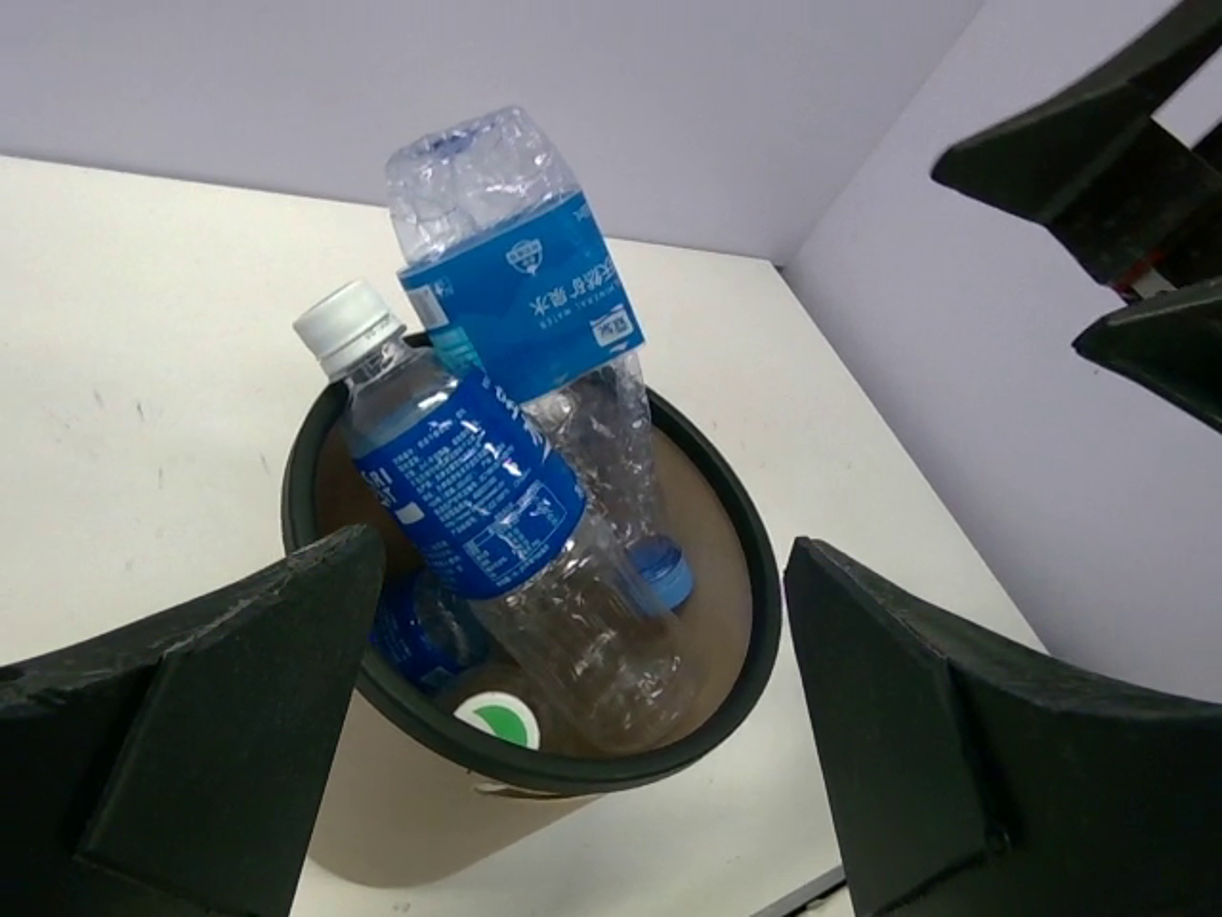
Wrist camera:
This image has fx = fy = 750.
Prompt: What's the distance to the cap at <354, 319> from the camera position?
[A] 72.3 centimetres
[B] 14.7 centimetres
[C] 25.0 centimetres
[D] 42.6 centimetres
Response: [C]

Prompt: How wide must the gripper open to fit around the cap at <354, 319>?
[A] 6.1 centimetres
[B] 2.9 centimetres
[C] 12.7 centimetres
Response: [B]

Prompt: depth from camera for the bottle at <464, 472>
[A] 3.3 centimetres
[B] 25.4 centimetres
[C] 6.6 centimetres
[D] 12.9 centimetres
Response: [B]

